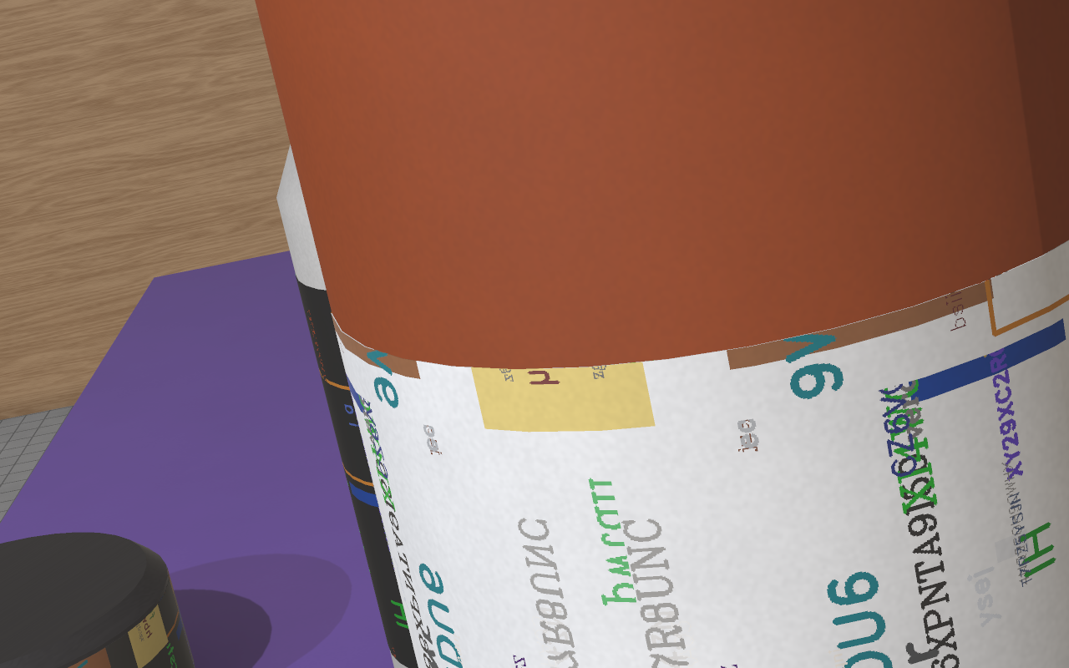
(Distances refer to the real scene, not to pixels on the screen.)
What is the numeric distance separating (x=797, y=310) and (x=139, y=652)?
1.051 feet

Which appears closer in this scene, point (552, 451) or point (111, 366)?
point (552, 451)

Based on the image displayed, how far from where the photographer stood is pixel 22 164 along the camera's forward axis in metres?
2.903

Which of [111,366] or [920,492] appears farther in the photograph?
[111,366]

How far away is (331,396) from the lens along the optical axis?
452 mm

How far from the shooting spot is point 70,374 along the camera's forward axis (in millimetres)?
2996

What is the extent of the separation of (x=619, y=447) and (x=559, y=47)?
1.50 inches

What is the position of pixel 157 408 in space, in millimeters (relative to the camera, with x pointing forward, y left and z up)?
(733, 130, -26)

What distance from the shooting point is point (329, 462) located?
646 mm

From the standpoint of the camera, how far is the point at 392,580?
0.457 metres

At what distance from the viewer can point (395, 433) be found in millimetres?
217

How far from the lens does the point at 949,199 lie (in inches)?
7.56

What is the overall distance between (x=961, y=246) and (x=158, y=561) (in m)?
0.346

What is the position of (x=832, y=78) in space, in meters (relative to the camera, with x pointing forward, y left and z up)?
(0.185, -0.026, 0.022)

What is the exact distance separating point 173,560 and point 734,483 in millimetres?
421

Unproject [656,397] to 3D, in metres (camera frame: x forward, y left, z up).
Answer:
(0.194, -0.011, -0.006)

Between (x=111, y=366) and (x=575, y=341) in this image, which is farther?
(x=111, y=366)

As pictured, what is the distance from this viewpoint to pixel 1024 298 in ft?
0.651

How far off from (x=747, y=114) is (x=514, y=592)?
55 mm

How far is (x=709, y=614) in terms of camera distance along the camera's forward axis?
0.201 m

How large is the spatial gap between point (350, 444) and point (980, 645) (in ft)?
0.855
